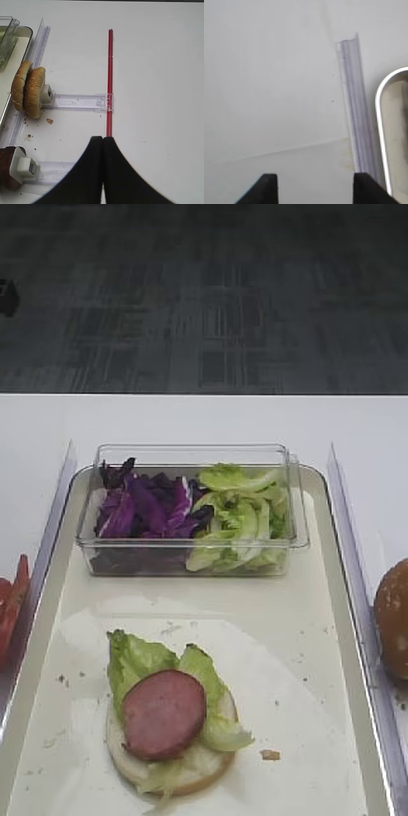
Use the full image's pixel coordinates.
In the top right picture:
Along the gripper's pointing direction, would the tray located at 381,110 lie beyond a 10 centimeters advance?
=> yes
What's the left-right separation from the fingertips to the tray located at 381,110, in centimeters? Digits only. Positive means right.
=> 6.6
